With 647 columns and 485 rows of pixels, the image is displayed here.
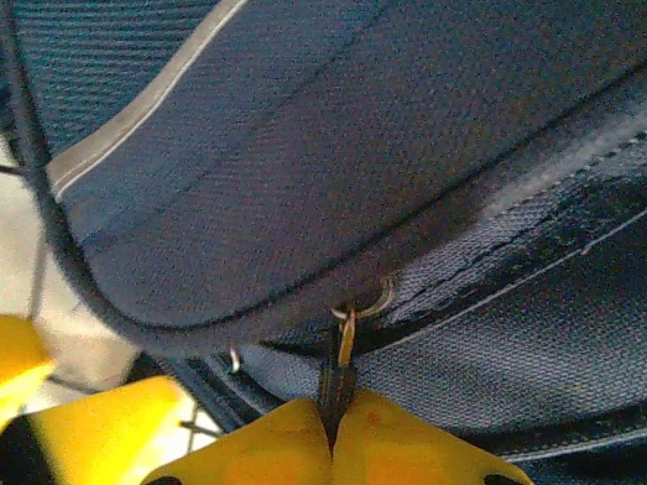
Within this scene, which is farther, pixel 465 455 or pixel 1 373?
pixel 1 373

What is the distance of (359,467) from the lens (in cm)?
6.6

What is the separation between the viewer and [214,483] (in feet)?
0.207

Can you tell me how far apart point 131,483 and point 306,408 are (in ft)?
0.500

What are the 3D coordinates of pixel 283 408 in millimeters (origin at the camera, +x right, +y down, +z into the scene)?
(-7, 29, 84)

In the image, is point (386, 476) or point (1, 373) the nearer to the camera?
point (386, 476)

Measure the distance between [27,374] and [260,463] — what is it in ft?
0.223

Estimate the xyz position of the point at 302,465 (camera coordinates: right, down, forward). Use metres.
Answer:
(-0.003, 0.031, 0.068)

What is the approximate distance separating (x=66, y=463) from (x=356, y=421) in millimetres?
171

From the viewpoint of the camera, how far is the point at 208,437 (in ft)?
0.720

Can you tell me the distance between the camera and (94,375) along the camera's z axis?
237 mm

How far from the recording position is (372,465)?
2.66 inches

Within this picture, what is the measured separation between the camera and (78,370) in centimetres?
24.0

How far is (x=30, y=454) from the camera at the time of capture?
7.74 inches

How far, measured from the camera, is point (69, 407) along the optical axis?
8.03 inches

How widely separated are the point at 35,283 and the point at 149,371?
7.9cm

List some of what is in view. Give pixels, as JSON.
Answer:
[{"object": "small metal ring", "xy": [347, 328]}]
